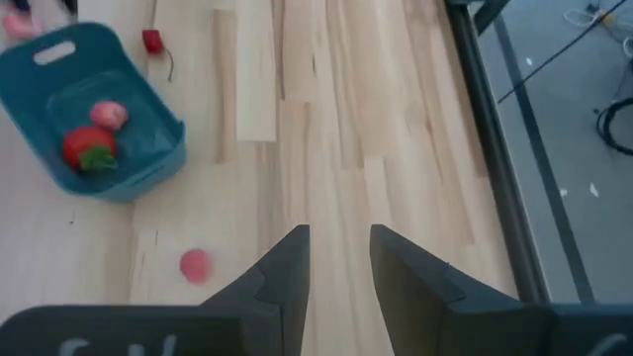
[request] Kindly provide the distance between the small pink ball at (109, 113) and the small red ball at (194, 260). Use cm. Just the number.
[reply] 16.2
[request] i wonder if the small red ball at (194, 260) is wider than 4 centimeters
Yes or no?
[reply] no
